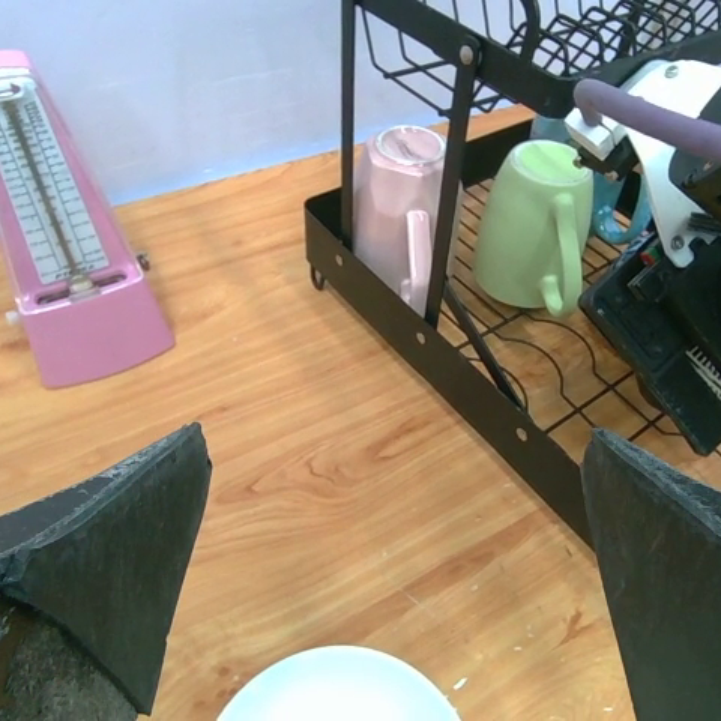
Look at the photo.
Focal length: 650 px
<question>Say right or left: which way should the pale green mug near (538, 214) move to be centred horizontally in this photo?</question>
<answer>Left</answer>
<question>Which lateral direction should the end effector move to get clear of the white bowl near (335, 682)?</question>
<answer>Right</answer>
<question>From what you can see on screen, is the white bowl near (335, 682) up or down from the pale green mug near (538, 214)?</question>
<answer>Down</answer>
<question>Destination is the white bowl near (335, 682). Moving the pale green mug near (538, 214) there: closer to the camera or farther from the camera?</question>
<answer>Closer</answer>
